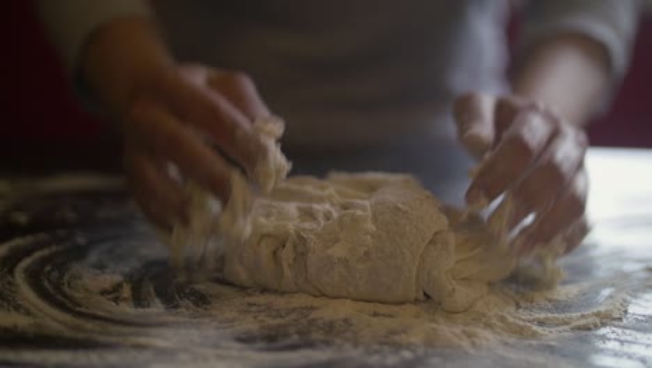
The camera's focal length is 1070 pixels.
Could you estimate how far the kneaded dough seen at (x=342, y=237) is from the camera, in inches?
31.9 inches.

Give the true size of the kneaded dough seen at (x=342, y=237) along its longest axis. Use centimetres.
Somewhere around 25.0 centimetres.

